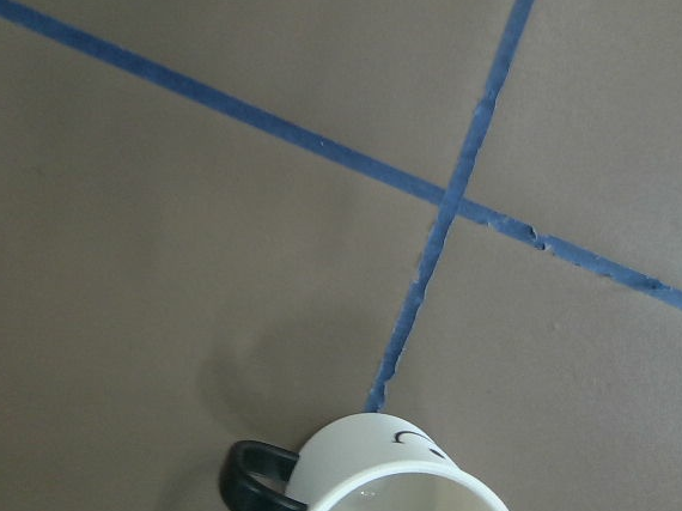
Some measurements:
the surface at (x=251, y=93) ↔ the surface at (x=58, y=204) distance: 4.4 in
the surface at (x=635, y=213) camera distance: 12.4 in
Euclidean distance the surface at (x=338, y=274) to the surface at (x=635, y=213): 6.8 in
distance the surface at (x=205, y=35) to the surface at (x=157, y=199): 3.5 in
the surface at (x=58, y=204) camera range: 10.9 in
